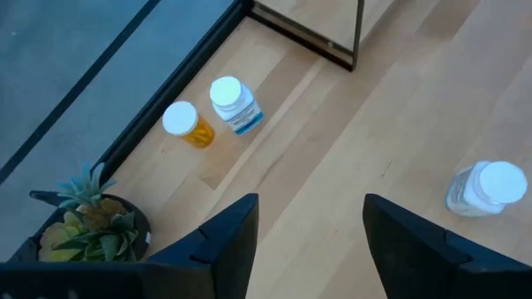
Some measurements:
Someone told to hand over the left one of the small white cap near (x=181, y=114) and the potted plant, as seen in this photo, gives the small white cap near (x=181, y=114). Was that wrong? Yes.
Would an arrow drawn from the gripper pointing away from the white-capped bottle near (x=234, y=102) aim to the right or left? Right.
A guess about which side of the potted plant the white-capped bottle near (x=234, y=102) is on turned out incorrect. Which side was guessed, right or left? Left.
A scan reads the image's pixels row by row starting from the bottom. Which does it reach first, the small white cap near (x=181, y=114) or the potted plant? The potted plant.
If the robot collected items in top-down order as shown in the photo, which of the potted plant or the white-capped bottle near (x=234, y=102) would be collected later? The potted plant.
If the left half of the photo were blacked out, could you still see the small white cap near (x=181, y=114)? No.
